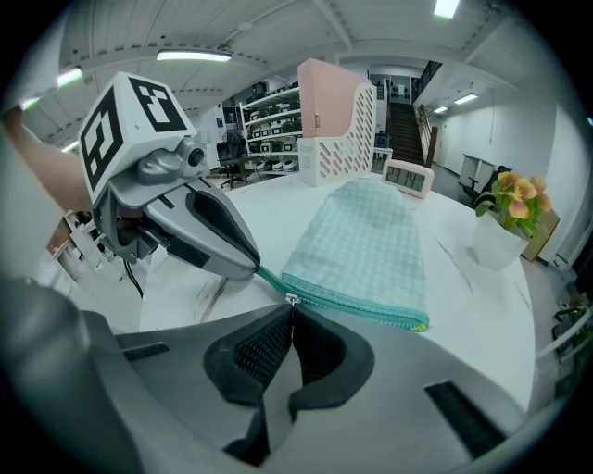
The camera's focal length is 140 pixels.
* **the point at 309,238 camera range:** 14.6 cm.
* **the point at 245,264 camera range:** 11.3 cm.
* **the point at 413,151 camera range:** 296.8 cm.
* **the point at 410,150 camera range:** 300.6 cm.
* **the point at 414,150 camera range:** 294.5 cm.
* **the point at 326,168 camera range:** 35.0 cm.
